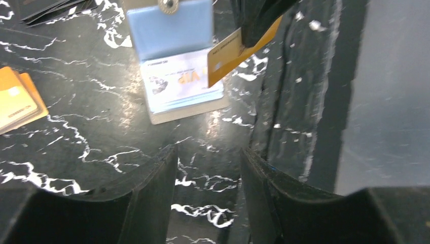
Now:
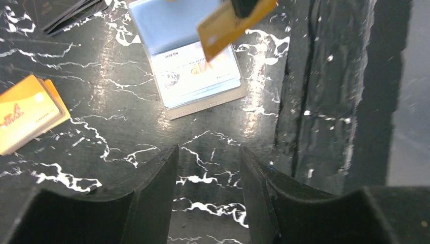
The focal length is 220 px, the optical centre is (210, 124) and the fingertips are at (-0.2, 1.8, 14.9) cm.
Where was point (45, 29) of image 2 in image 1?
[26, 19]
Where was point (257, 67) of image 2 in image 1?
[237, 82]
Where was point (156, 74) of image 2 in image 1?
[144, 79]
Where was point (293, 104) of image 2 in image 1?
[266, 117]
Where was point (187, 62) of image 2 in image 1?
[176, 71]
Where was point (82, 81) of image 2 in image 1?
[64, 78]
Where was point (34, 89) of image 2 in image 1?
[8, 81]
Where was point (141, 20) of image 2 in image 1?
[137, 27]
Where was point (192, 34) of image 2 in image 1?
[185, 46]
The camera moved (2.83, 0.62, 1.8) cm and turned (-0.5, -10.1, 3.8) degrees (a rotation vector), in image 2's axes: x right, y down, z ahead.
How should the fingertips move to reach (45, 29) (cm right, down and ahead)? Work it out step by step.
Match in image 1: (26, 19)
Lens distortion: small
With the camera's turn undone = (26, 19) rotated by (0.5, 10.1, -3.8) degrees = (78, 39)
Parallax in x = 78 - 45 = 33 px
Pixels from centre = 78 - 210 = -132 px
Depth = (focal length · move right - pixels from centre · move ahead) / parallax = (220 · 2.83 - (-132) · 1.8) / 33 = (622.6 - (-237.6)) / 33 = 860.2 / 33 = 26.1 cm
Right of the camera ≈ -19.9 cm
Down from the camera ≈ -11.4 cm
From the fingertips = (right, down, depth) - fingertips = (-19.9, -11.4, 26.1) - (-0.2, 1.8, 14.9) = (-19.7, -13.2, 11.2) cm
Between the fingers? no
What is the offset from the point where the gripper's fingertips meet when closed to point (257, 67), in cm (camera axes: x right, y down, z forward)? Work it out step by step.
Match in image 1: (237, 82)
Lens distortion: small
With the camera's turn undone = (237, 82) rotated by (0.5, 10.1, -3.8) degrees = (275, 75)
Parallax in x = 275 - 257 = 18 px
Pixels from centre = 275 - 210 = 65 px
Depth = (focal length · move right - pixels from centre · move ahead) / parallax = (220 · 2.83 - 65 · 1.8) / 18 = (622.6 - 117) / 18 = 505.6 / 18 = 28.1 cm
Right of the camera = (x - centre x) · depth / focal length = (257 - 210) · 28.1 / 220 = 6.0 cm
Down from the camera = (y - centre y) · depth / focal length = (67 - 124) · 28.1 / 220 = -7.3 cm
From the fingertips = (right, down, depth) - fingertips = (6.0, -7.3, 28.1) - (-0.2, 1.8, 14.9) = (6.2, -9.1, 13.2) cm
Between the fingers? no
